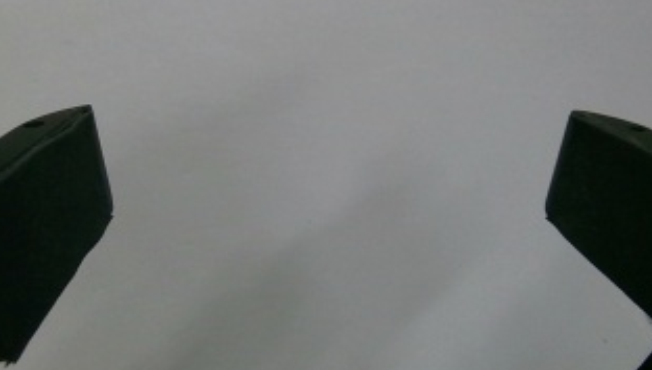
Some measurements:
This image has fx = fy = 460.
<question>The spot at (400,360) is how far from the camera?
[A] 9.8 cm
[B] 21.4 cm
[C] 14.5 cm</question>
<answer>[C]</answer>
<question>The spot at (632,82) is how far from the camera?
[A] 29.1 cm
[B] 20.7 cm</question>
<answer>[B]</answer>
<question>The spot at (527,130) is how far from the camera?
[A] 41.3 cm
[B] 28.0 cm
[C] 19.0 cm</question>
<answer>[C]</answer>
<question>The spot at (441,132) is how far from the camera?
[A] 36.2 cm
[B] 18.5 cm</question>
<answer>[B]</answer>
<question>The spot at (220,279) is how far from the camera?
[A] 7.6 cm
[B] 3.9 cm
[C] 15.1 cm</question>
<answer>[C]</answer>
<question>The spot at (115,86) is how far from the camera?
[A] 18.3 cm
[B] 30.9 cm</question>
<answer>[A]</answer>
